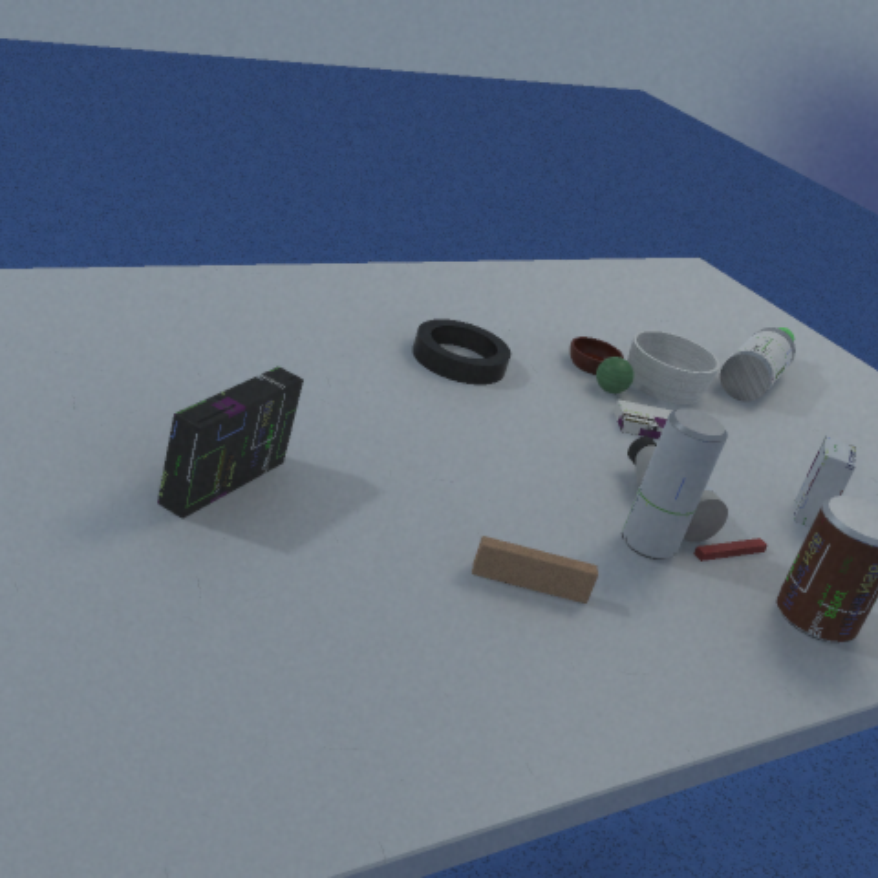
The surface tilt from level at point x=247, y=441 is 90°.
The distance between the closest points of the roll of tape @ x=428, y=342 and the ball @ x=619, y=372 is 0.103 m.
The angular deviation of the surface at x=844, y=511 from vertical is 89°.
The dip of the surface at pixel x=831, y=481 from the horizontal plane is 90°.
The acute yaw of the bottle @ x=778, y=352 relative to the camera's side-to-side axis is 62°.
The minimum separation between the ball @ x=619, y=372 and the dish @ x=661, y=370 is 0.020 m.
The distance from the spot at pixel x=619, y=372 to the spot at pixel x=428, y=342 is 0.217 m.
